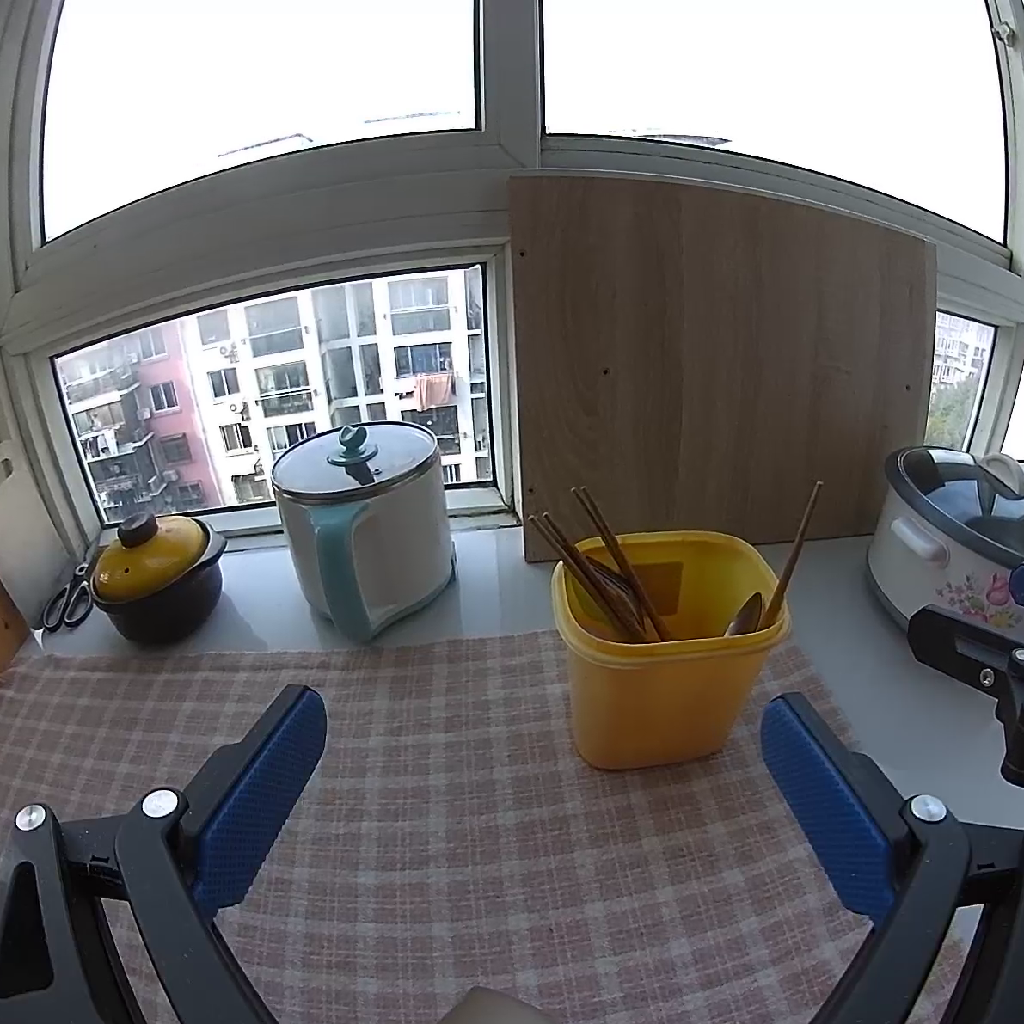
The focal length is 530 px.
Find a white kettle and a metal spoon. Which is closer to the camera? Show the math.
White kettle: at (362, 494), depth ~ 41.9 cm
Metal spoon: at (749, 618), depth ~ 33.9 cm
Compare the depths: 33.9 < 41.9
Answer: metal spoon
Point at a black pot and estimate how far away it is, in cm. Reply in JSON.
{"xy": [166, 615], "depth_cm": 43.9}
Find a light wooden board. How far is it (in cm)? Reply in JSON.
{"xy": [715, 351], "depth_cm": 50.7}
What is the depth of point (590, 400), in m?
0.518
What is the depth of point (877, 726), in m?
0.369
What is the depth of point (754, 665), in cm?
29.9
